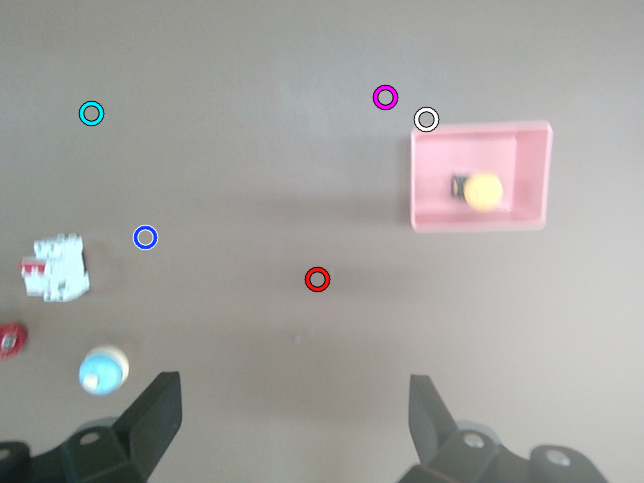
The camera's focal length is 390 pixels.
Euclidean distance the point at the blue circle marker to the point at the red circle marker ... 243 millimetres
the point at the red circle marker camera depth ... 528 millimetres
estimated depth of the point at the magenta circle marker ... 472 millimetres
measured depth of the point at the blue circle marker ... 532 millimetres
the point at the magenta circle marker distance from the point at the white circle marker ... 56 millimetres
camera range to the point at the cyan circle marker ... 499 millimetres
